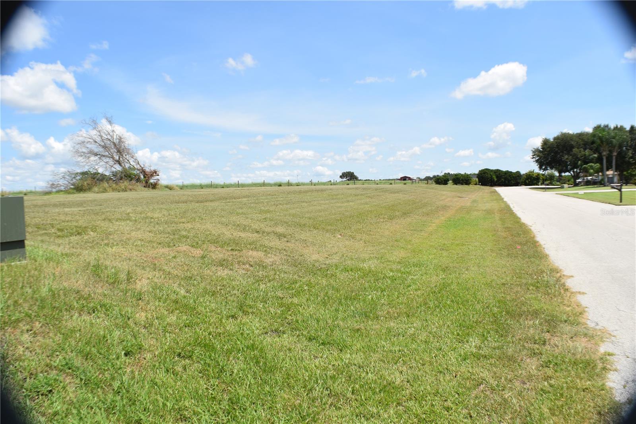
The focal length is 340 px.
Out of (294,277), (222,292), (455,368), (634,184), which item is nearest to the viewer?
(455,368)

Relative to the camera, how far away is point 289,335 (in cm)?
452

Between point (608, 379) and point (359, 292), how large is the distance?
3.59 m

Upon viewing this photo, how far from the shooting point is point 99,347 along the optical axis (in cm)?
358

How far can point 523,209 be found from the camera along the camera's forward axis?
22812 millimetres

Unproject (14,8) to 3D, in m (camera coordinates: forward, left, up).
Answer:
(2.98, 2.65, 1.78)

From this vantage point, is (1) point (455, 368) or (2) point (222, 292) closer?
(1) point (455, 368)

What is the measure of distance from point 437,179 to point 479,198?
134 feet

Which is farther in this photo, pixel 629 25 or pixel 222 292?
pixel 222 292

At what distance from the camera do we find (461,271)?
25.6ft

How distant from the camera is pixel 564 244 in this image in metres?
10.8

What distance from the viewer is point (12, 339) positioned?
11.1 feet

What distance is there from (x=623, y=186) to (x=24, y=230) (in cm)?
7254

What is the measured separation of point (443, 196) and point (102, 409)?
1421 inches

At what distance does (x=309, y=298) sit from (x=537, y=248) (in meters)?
7.93

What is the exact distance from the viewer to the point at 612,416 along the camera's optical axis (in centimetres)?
290

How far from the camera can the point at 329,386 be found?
3.49 meters

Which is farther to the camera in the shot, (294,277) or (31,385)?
(294,277)

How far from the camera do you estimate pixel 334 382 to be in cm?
355

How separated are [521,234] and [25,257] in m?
14.3

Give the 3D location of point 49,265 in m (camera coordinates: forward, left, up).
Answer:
(5.21, 4.10, -0.82)

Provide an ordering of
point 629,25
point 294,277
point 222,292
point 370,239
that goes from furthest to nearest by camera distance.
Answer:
point 370,239 → point 294,277 → point 222,292 → point 629,25

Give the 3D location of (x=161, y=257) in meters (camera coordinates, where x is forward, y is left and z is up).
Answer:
(6.69, 3.07, -0.90)
